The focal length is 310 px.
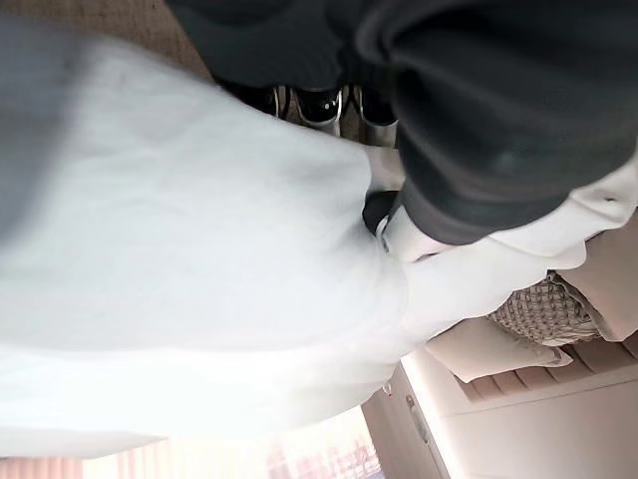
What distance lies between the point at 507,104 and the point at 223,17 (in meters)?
0.07

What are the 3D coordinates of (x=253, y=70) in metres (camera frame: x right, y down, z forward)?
(-0.024, -0.062, 0.105)

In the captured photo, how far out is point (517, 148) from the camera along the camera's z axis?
69 mm

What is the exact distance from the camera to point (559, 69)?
0.06 m

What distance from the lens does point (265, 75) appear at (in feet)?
0.35

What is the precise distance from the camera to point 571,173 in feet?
0.25

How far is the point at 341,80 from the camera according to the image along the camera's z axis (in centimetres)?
10.0

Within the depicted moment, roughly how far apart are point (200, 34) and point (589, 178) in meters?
0.11

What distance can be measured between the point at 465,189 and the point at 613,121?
31mm

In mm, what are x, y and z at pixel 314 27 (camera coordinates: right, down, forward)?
(-3, -57, 79)

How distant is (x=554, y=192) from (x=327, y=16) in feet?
0.23

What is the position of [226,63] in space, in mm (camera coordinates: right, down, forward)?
(-32, -63, 102)

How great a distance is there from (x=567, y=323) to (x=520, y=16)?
1.16m

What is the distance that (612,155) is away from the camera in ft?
0.24

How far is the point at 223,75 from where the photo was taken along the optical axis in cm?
11.0

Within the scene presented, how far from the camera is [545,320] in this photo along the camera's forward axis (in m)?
0.97

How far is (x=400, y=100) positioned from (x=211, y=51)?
2.45 inches

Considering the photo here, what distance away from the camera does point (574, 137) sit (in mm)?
65
